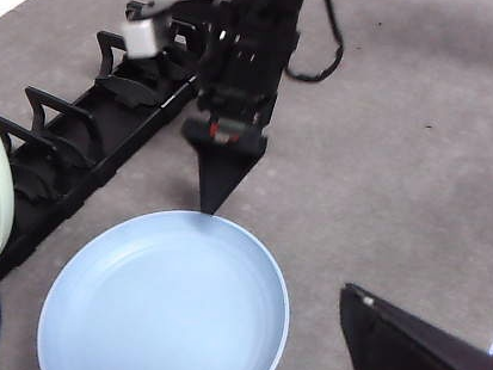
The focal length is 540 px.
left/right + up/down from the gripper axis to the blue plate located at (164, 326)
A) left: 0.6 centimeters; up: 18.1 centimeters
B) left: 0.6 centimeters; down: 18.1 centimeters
B

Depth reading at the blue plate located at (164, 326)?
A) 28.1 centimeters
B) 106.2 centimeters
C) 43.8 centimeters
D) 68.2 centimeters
C

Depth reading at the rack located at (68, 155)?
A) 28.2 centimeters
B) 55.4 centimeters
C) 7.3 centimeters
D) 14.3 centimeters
B

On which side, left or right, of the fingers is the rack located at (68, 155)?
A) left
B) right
A

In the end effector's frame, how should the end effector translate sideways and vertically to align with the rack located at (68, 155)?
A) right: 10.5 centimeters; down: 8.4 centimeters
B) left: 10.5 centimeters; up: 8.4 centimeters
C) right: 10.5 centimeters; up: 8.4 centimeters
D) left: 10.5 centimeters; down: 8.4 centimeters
D

